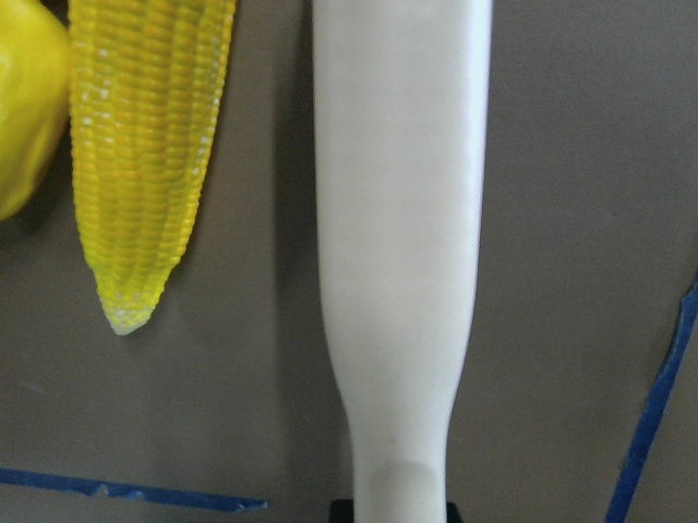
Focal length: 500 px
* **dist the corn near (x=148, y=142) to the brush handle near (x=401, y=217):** 105 mm
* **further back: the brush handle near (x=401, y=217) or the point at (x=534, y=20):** the point at (x=534, y=20)
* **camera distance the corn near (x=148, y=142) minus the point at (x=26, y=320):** -66 mm
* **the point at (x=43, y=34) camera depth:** 169 mm
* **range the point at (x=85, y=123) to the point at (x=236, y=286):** 90 mm
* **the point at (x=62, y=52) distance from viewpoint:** 174 mm
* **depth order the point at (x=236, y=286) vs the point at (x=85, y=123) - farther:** the point at (x=236, y=286)
